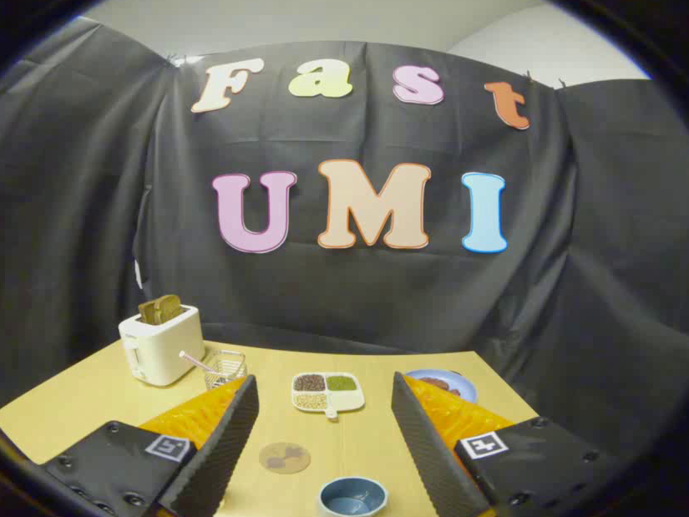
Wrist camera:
1. Please estimate how far the blue plate @ (450, 378) lies from pixel (545, 150).
A) 41.2 in
B) 85.2 in
A)
2. How much distance separates the camera from pixel (255, 308)?
A) 7.8 in
B) 34.6 in
C) 72.8 in
D) 16.4 in
B)
3. Can you tell me which is farther away, pixel (203, 141) or the coaster @ (285, 456)?
A) pixel (203, 141)
B) the coaster @ (285, 456)
A)
4. If I'm looking through this camera, how far away is the white toaster @ (160, 346)?
A) 17.3 in
B) 10.7 in
A)
5. Please estimate how far the coaster @ (285, 456) lies from pixel (257, 132).
A) 40.4 in
B) 61.8 in
C) 26.4 in
D) 94.6 in
A)
6. Give me the range from the camera to the blue plate @ (450, 378).
A) 33.2 in
B) 22.0 in
B)
7. Could you figure out which of pixel (257, 132) and pixel (137, 431) is farther away?
A) pixel (137, 431)
B) pixel (257, 132)
B)
